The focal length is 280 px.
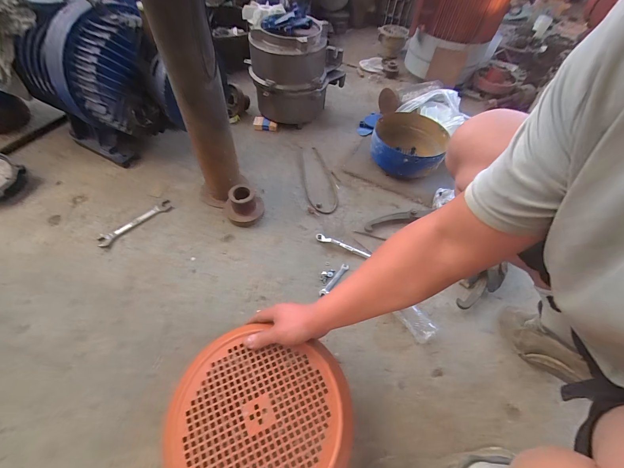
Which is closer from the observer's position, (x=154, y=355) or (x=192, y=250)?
(x=154, y=355)

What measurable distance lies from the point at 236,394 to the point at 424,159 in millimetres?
837

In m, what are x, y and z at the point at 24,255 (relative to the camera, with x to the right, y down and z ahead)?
(-0.744, 0.055, 0.726)

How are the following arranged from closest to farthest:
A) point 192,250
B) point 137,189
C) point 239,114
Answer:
point 192,250
point 137,189
point 239,114

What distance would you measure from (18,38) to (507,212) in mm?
1169

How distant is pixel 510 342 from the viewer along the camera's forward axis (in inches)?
26.84

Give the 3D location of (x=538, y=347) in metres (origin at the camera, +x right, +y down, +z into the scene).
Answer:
(0.503, 0.253, 0.623)

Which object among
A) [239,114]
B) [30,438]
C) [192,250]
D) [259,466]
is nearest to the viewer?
[259,466]

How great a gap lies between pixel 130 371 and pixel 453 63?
162.2cm

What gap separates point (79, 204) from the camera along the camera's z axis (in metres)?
0.85

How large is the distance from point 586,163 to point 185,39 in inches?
24.97

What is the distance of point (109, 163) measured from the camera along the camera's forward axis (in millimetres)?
952

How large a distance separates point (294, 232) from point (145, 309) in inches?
17.22

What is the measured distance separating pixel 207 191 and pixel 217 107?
0.962 feet

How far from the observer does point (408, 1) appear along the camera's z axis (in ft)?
5.68

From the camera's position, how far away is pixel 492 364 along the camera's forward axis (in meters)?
0.66

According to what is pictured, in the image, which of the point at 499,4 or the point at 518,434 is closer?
the point at 518,434

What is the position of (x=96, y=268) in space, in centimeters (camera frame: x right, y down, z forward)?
(-56.3, 9.0, 73.3)

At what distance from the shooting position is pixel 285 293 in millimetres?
739

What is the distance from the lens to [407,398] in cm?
61.0

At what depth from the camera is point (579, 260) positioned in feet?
0.80

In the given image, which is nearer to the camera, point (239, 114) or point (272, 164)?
point (272, 164)

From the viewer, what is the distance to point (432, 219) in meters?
0.40
